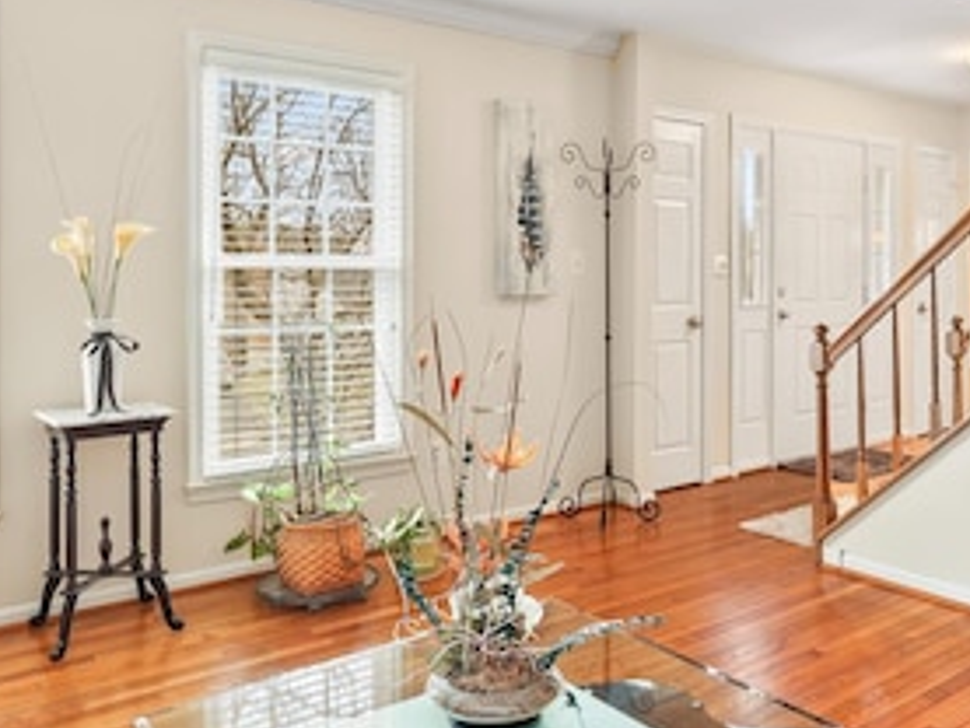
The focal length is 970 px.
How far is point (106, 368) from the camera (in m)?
3.439
